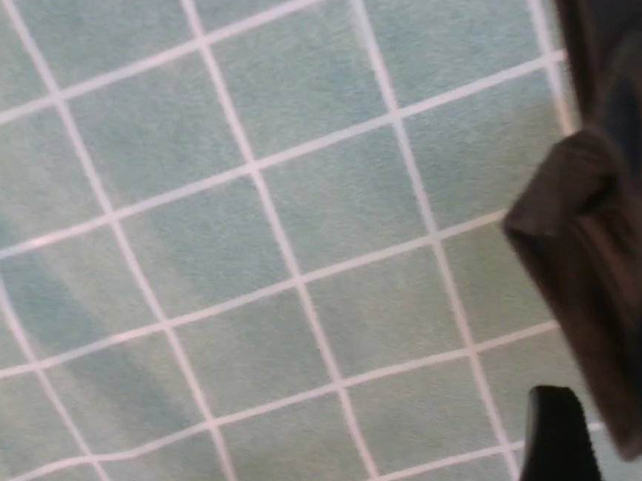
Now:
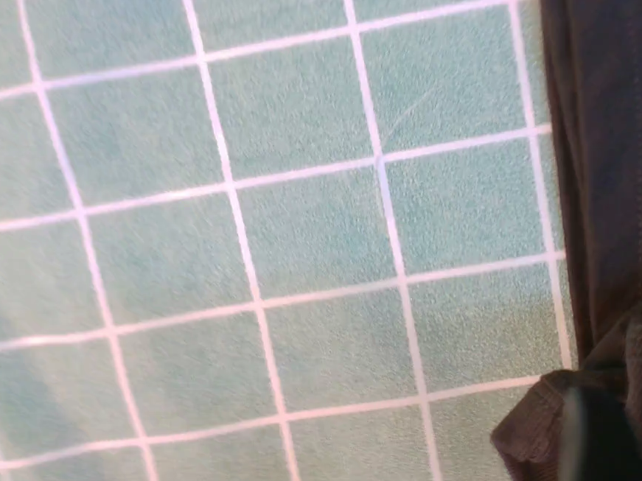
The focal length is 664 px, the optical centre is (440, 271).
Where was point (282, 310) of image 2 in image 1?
[277, 168]
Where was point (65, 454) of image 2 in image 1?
[94, 348]
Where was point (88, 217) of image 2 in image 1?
[67, 101]
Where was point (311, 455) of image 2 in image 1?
[333, 314]
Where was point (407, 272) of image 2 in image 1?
[399, 105]
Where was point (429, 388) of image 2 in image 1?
[439, 226]
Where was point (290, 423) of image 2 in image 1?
[307, 285]
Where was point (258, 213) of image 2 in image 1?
[234, 67]
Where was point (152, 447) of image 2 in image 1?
[175, 329]
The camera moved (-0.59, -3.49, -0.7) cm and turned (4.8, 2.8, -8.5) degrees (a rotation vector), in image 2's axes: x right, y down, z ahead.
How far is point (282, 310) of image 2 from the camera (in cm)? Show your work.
Same point in image 1: (277, 168)
Lens distortion: small
Without the rotation = (277, 168) rotated by (-4.8, -2.8, 8.5) degrees = (257, 198)
Shift in y = 198 - 310 = -112 px
Pixels from centre = 198 - 271 = -73 px
Depth = (focal length × move down - pixels from centre × move ahead) / shift = (664 × (-3.49) - (-73) × (-0.7)) / (-112) = (-2317.36 - 51.1) / (-112) = -2368.46 / (-112) = 21.1 cm
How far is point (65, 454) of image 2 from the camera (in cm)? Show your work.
Same point in image 1: (94, 348)
Lens distortion: small
Without the rotation = (94, 348) rotated by (-4.8, -2.8, 8.5) degrees = (36, 351)
Shift in y = 351 - 454 = -103 px
Pixels from centre = 351 - 271 = 80 px
Depth = (focal length × move down - pixels from centre × move ahead) / shift = (664 × (-3.49) - 80 × (-0.7)) / (-103) = (-2317.36 - (-56)) / (-103) = -2261.36 / (-103) = 22.0 cm
